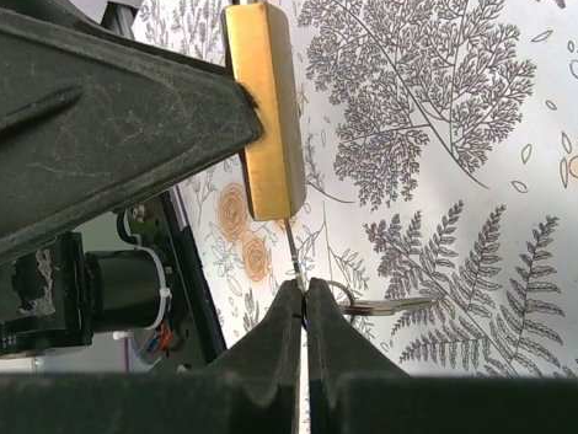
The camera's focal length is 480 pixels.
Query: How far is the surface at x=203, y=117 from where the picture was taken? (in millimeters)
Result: About 98mm.
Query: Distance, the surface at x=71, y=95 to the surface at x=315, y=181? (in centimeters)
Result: My estimate is 17cm.
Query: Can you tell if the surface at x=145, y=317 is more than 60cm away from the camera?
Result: No.
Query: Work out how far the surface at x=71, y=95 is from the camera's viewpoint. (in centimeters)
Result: The depth is 10cm.
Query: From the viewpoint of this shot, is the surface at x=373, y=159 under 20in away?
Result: Yes.
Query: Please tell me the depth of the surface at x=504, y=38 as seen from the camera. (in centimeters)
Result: Looks like 18cm.
